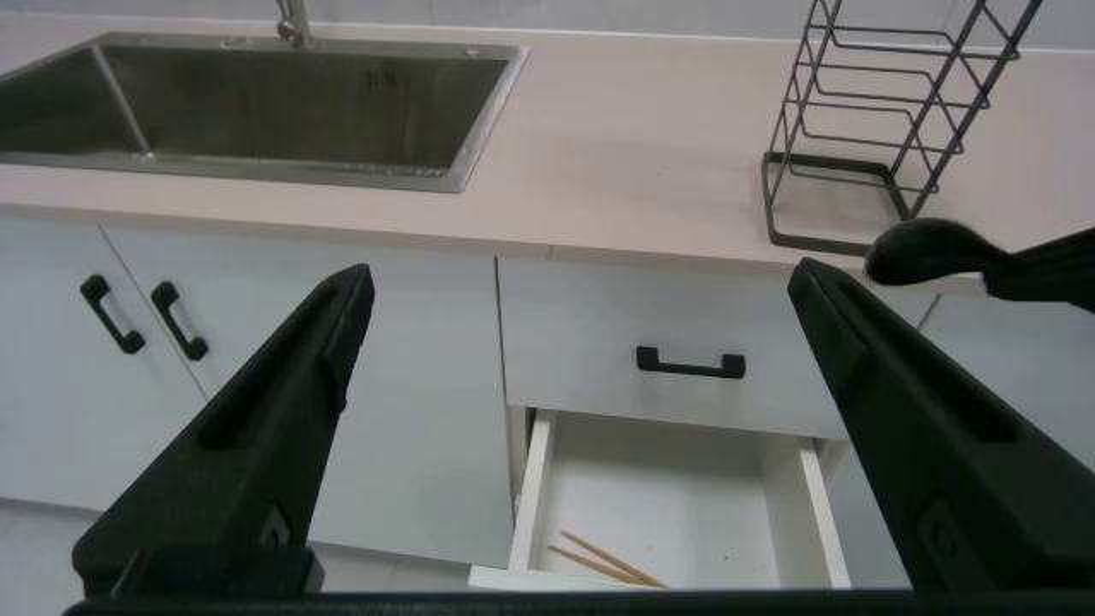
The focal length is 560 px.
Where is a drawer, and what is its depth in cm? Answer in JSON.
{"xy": [697, 498], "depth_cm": 71.5}
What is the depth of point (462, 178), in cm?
51.4
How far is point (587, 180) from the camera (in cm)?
52.0
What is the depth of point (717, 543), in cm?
67.5
